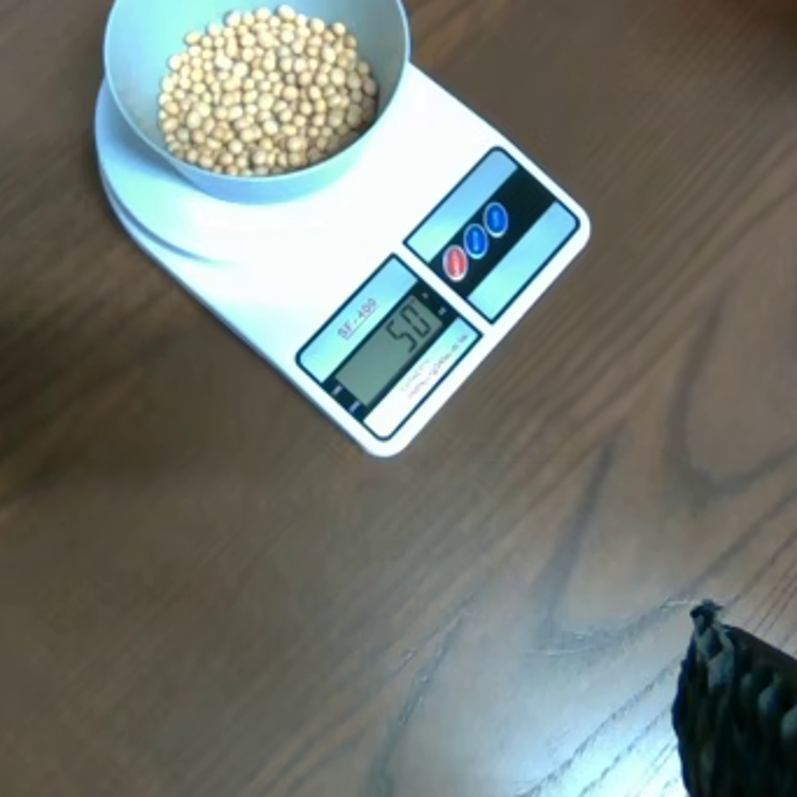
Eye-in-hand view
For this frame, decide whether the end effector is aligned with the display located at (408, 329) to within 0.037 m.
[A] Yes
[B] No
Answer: [B] No
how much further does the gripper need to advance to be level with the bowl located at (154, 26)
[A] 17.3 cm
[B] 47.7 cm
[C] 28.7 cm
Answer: [C] 28.7 cm
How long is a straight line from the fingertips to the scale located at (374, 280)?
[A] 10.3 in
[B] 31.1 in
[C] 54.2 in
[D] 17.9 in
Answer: [A] 10.3 in
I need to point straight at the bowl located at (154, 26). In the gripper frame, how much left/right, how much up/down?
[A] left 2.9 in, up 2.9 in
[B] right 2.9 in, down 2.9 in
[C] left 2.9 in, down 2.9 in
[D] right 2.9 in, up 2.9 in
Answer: [A] left 2.9 in, up 2.9 in
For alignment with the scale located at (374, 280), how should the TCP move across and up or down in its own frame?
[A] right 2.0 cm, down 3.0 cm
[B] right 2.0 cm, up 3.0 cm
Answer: [A] right 2.0 cm, down 3.0 cm
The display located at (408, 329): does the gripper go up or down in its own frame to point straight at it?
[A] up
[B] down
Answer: [B] down
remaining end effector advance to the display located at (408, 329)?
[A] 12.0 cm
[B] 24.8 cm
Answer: [B] 24.8 cm
